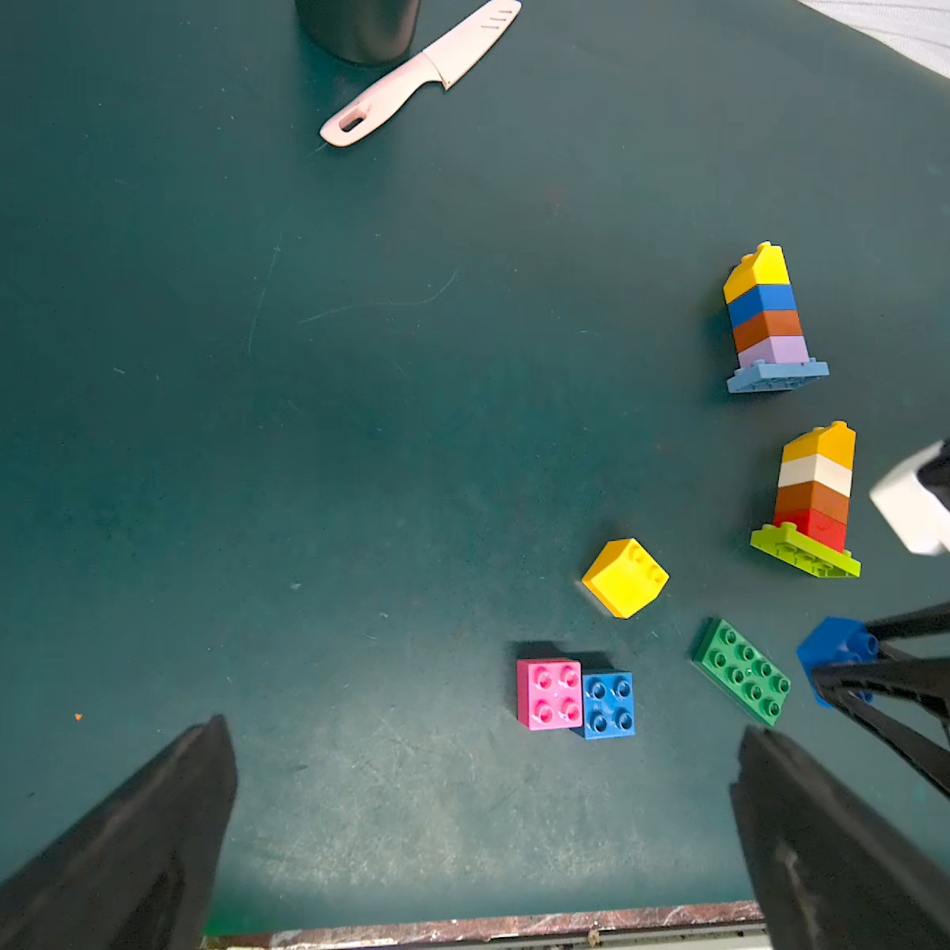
Operator: To make space for a caption beside the green brick located at (728, 658), away from the pink brick located at (549, 681), should the image be padded on the right or left edge?
Robot: right
Operator: When the pink brick located at (549, 681) is pulled away from the green brick located at (728, 658), which side of the pink brick located at (549, 681) goes last, left or right?
Robot: right
